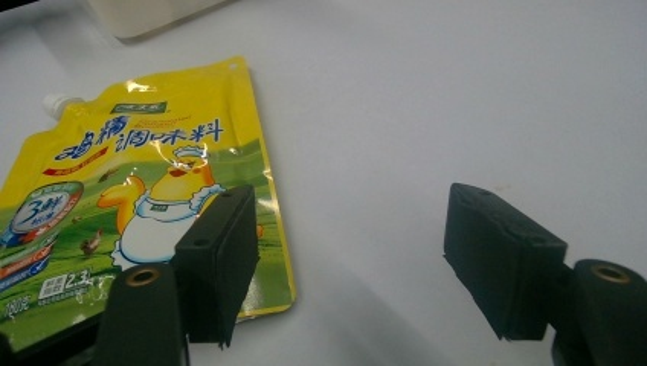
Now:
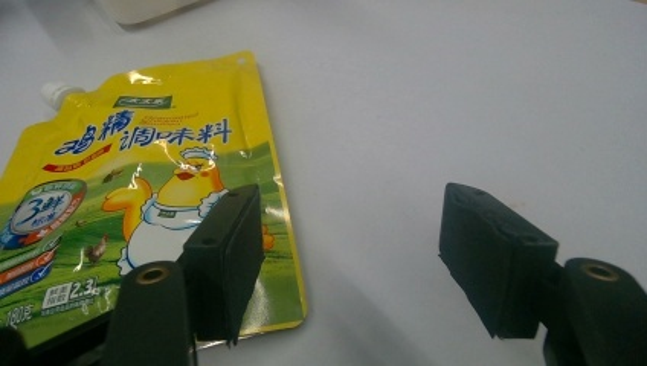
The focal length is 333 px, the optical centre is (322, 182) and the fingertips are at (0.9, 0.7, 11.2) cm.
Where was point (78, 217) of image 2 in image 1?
[75, 214]
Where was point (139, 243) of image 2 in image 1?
[132, 235]
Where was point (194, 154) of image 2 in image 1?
[187, 153]
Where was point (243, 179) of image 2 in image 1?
[233, 174]
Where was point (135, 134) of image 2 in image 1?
[130, 137]
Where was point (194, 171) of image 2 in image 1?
[186, 168]
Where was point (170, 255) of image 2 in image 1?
[162, 245]
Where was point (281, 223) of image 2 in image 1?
[270, 214]
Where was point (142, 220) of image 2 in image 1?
[135, 214]
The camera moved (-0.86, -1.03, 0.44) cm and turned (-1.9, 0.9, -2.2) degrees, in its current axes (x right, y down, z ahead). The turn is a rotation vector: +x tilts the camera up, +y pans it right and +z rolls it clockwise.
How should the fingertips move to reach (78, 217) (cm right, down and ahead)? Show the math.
In image 1: (75, 214)
Lens distortion: small
Corrected for the turn = (75, 214) rotated by (1.9, -0.9, 2.2) degrees = (66, 194)
Disparity in y = 194 − 217 = -23 px
Pixels from centre = 194 − 182 = 12 px
Depth = (focal length × move down − pixels from centre × move ahead) / disparity = (333 × (-1.03) − 12 × 0.44) / (-23) = (-342.99 − 5.28) / (-23) = -348.27 / (-23) = 15.1 cm
Right of the camera = (x − centre x) × depth / focal length = (78 − 322) × 15.1 / 333 = -11.1 cm
Down from the camera = (y − centre y) × depth / focal length = (217 − 182) × 15.1 / 333 = 1.6 cm
Offset = (right, down, depth) − fingertips = (-11.1, 1.6, 15.1) − (0.9, 0.7, 11.2) = (-12.0, 0.9, 3.9) cm
Between the fingers? no
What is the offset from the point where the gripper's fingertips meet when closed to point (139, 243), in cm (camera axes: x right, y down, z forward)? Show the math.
In image 1: (132, 235)
Lens distortion: small
Corrected for the turn = (132, 235) rotated by (1.9, -0.9, 2.2) degrees = (124, 217)
Disparity in y = 217 − 243 = -26 px
Pixels from centre = 217 − 182 = 35 px
Depth = (focal length × move down − pixels from centre × move ahead) / disparity = (333 × (-1.03) − 35 × 0.44) / (-26) = (-342.99 − 15.4) / (-26) = -358.39 / (-26) = 13.8 cm
Right of the camera = (x − centre x) × depth / focal length = (139 − 322) × 13.8 / 333 = -7.6 cm
Down from the camera = (y − centre y) × depth / focal length = (243 − 182) × 13.8 / 333 = 2.5 cm
Offset = (right, down, depth) − fingertips = (-7.6, 2.5, 13.8) − (0.9, 0.7, 11.2) = (-8.5, 1.8, 2.6) cm
Between the fingers? no
